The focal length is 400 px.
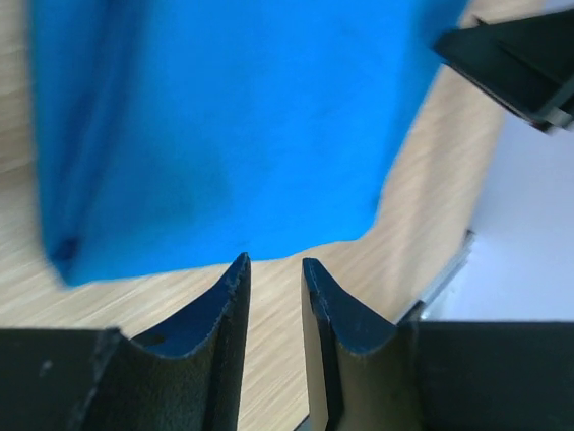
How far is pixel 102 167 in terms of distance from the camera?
15.1 cm

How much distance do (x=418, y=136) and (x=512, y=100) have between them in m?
0.14

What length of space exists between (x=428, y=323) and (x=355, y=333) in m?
0.04

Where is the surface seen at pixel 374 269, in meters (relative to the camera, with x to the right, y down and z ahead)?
(0.097, 0.060, 0.445)

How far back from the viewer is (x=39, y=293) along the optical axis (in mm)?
161

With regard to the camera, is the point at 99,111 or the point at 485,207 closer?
the point at 99,111

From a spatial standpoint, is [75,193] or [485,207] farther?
[485,207]

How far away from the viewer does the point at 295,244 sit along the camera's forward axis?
28.1cm

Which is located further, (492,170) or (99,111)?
(492,170)

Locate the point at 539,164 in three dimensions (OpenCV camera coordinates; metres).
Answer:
(0.407, -0.083, 0.635)

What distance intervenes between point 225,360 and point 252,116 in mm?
140

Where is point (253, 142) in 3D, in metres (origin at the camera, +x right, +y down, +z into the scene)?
(-0.017, -0.037, 0.201)

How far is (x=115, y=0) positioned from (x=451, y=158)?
17.06 inches

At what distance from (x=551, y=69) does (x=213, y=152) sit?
0.20 meters

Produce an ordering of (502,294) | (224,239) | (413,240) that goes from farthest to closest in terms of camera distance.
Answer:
(502,294) → (413,240) → (224,239)

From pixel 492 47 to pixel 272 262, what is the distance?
19.6 centimetres

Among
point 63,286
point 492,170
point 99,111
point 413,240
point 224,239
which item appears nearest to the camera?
point 99,111

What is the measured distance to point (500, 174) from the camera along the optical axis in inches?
27.01

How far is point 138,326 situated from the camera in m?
0.21

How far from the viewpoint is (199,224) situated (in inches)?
7.78

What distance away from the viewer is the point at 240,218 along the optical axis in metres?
0.22

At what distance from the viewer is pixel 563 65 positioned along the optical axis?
227 millimetres

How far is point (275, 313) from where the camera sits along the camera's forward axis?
1.043 feet
